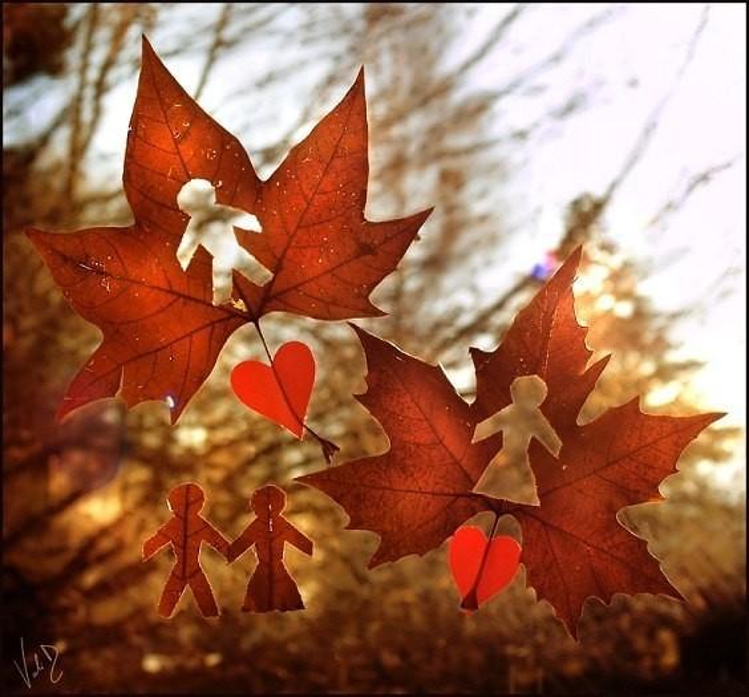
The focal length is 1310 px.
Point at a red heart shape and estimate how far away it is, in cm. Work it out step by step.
Location: (278, 385)
Opposite edges: (246, 404), (314, 364)
Span in the image = √((314 - 246)² + (404 - 364)²) = 79 px
Actual span ≈ 3.0 cm
Depth = focal length · actual span / span in the image = 1310 · 3.0 / 79 = 49.7 cm
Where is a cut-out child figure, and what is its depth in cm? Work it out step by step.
Location: (186, 550)
Opposite edges: (185, 483), (203, 616)
Span in the image = √((203 - 185)² + (616 - 483)²) = 134 px
Actual span ≈ 5.1 cm
Depth = focal length · actual span / span in the image = 1310 · 5.1 / 134 = 49.9 cm
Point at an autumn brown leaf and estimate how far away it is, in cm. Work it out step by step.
Location: (563, 485)
Opposite edges: (364, 405), (655, 493)
Span in the image = √((655 - 364)² + (493 - 405)²) = 304 px
Actual span ≈ 11.2 cm
Depth = focal length · actual span / span in the image = 1310 · 11.2 / 304 = 48.3 cm
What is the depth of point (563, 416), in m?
0.479
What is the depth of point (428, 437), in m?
0.485
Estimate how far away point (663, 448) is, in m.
0.482
